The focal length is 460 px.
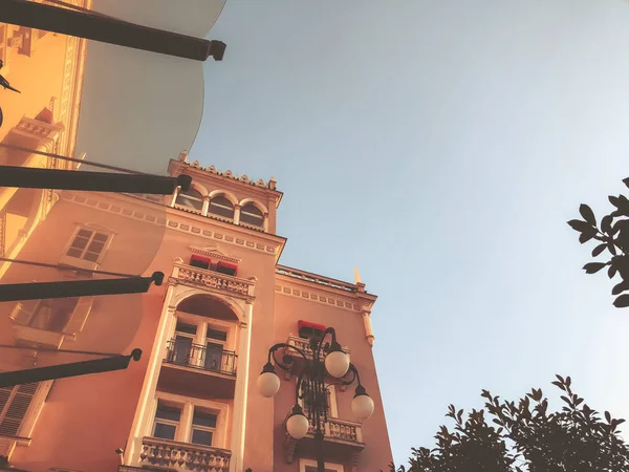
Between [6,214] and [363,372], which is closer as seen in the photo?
[6,214]

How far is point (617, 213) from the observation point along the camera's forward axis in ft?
11.5

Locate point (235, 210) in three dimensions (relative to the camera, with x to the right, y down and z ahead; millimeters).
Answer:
(-3807, -1235, 22031)

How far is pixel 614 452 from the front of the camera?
7.08 meters

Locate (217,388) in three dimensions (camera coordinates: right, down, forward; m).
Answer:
(-3.02, 4.76, 14.28)

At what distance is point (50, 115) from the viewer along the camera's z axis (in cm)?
455

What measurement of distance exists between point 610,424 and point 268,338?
447 inches

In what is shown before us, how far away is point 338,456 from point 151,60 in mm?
14341

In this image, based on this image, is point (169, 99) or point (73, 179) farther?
point (169, 99)

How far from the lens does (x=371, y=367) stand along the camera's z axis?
1884 centimetres

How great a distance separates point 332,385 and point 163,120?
1524 centimetres

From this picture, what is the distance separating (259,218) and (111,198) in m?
18.8

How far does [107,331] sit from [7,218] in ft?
7.12

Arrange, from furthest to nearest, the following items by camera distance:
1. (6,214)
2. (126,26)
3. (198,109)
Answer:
(6,214), (198,109), (126,26)

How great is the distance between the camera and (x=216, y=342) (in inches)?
624

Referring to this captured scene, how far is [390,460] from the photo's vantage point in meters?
15.7

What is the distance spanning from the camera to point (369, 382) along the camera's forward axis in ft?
59.8

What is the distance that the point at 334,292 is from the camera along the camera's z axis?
69.8ft

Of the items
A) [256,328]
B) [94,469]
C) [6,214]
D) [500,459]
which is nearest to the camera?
[6,214]

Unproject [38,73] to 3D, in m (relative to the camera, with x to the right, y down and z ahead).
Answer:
(-2.71, -1.59, 4.50)

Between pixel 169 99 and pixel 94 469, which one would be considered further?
pixel 94 469

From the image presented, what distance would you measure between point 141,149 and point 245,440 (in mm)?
11846

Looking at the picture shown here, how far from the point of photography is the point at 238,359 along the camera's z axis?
14.9m
